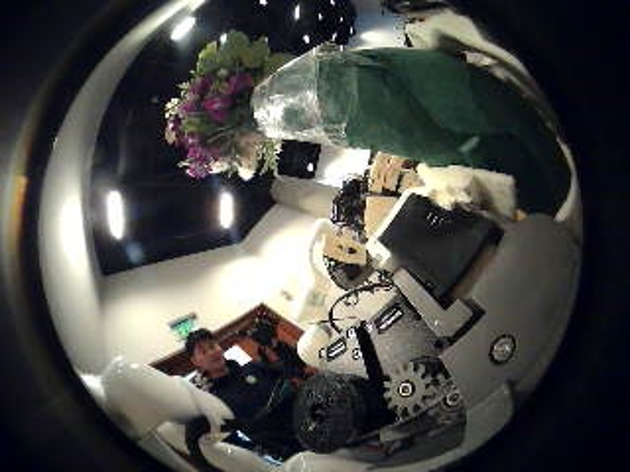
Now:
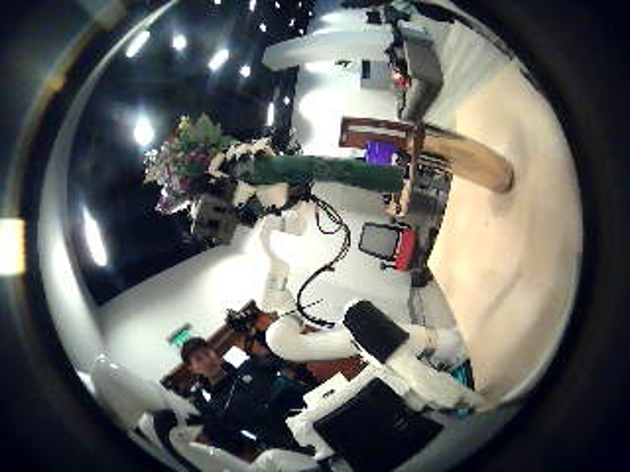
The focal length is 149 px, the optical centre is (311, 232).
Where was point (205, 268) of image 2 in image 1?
[219, 263]
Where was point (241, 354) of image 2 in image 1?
[242, 353]
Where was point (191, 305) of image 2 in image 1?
[200, 296]
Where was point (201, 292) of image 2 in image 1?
[213, 285]
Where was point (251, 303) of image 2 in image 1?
[260, 305]
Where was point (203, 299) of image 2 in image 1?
[213, 293]
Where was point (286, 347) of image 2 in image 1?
[314, 351]
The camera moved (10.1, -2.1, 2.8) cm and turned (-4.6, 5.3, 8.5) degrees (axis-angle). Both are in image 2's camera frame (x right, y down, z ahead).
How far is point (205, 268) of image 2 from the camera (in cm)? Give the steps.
In image 1: (219, 263)
Lens distortion: too large to triangulate
Depth by eye: about 204.2 cm
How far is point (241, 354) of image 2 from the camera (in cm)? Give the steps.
In image 1: (242, 353)
Lens distortion: too large to triangulate
Depth by eye: about 114.8 cm
